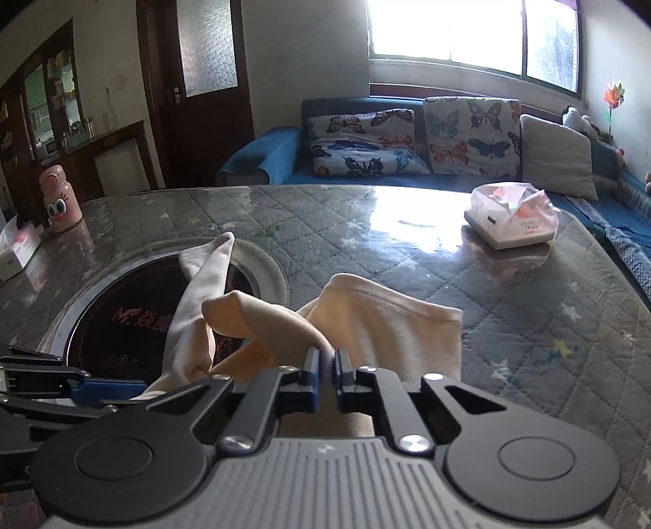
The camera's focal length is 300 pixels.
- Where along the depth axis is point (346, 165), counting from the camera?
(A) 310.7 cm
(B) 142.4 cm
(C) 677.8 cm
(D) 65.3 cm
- B
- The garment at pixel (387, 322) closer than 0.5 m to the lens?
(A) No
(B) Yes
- B
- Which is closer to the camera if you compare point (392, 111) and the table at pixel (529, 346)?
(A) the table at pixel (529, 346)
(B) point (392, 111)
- A
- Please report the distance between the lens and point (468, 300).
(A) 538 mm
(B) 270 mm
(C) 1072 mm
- B
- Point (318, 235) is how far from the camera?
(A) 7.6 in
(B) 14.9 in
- B
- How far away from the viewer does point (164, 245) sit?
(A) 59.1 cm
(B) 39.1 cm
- B
